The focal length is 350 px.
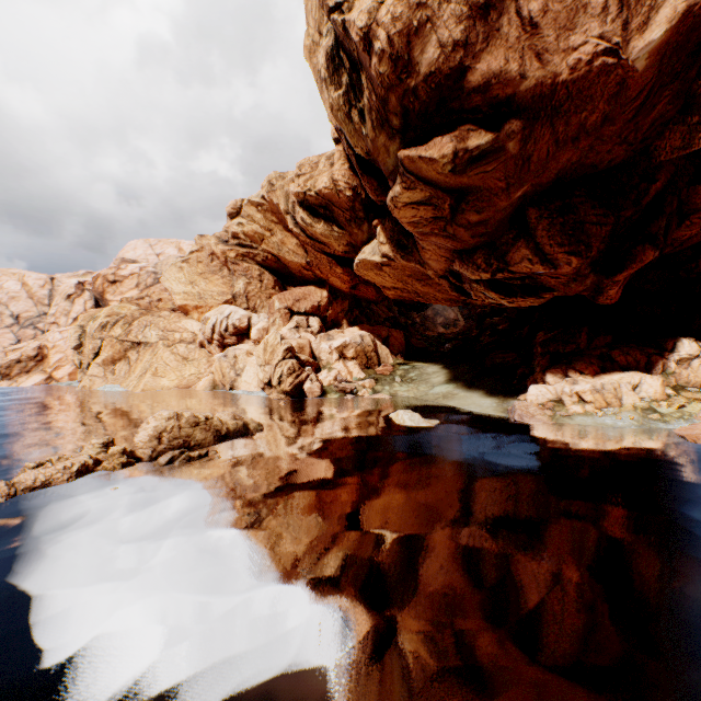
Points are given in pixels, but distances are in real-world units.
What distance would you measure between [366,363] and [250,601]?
140ft

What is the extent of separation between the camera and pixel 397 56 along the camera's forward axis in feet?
64.5

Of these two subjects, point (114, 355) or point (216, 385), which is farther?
point (114, 355)

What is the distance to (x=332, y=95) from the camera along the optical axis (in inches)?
994

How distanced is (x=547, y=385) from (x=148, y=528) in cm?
3271

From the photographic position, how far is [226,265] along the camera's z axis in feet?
212

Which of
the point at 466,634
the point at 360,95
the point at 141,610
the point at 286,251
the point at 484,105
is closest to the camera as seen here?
the point at 466,634

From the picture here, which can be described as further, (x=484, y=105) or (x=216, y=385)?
(x=216, y=385)

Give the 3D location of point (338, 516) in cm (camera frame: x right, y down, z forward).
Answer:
(-46, 665, 1405)

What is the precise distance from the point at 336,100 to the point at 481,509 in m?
27.6

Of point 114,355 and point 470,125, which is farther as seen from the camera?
point 114,355

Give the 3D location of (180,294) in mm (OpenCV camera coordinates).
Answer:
(-33074, -10954, 68062)

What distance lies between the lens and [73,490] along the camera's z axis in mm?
17125

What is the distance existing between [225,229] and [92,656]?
64.8 metres

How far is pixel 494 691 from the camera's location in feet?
22.8

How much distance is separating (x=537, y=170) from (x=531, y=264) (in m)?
7.39

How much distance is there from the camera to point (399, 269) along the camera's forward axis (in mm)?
43531

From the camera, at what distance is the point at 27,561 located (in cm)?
1152

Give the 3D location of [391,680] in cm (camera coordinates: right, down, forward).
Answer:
(85, 680, 721)

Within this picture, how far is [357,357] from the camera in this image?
50.7 meters

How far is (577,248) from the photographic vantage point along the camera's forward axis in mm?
26875

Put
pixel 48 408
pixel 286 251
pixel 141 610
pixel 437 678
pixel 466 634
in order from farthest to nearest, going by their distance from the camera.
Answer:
pixel 286 251, pixel 48 408, pixel 141 610, pixel 466 634, pixel 437 678

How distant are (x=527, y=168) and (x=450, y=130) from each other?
5710 mm
